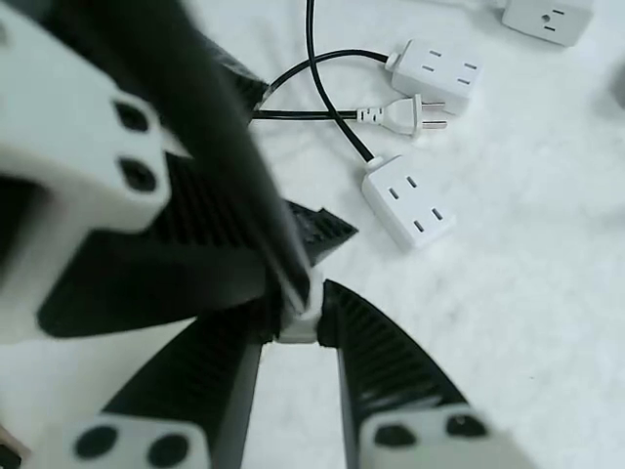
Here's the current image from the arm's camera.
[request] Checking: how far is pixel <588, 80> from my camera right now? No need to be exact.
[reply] 27 centimeters
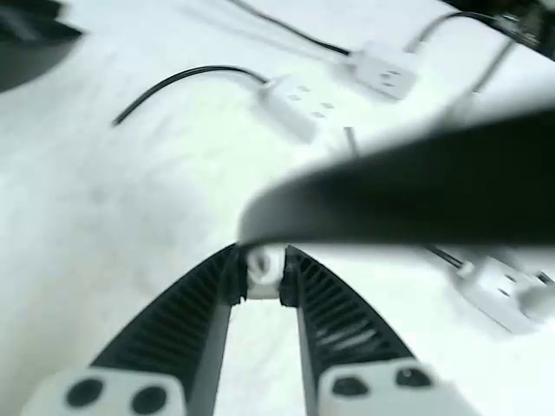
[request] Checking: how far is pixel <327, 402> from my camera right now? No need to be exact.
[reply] 7 centimeters
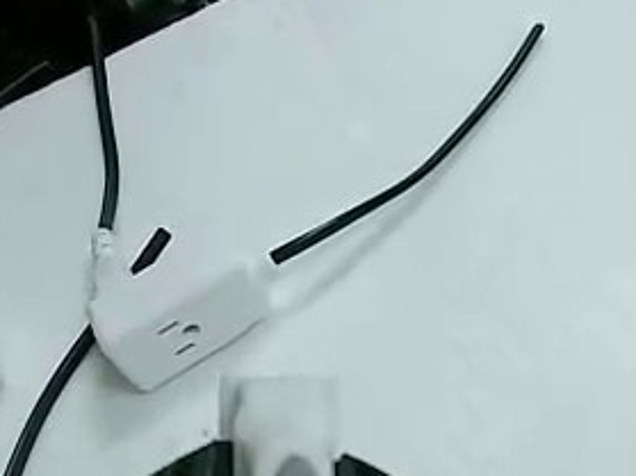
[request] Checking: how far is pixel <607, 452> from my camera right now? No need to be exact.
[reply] 26 centimeters
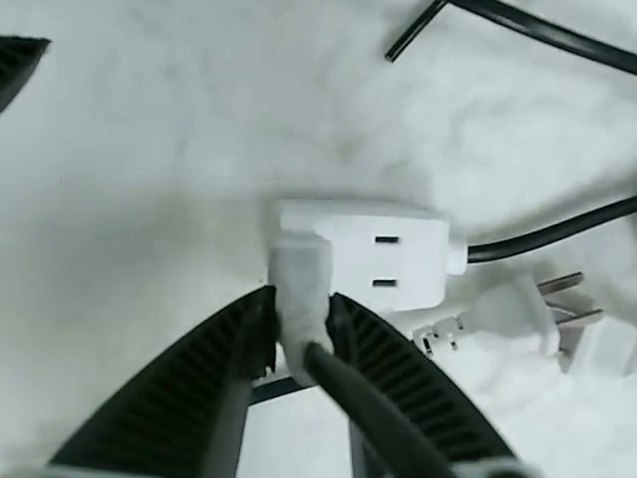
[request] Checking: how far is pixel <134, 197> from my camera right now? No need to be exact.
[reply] 17 centimeters
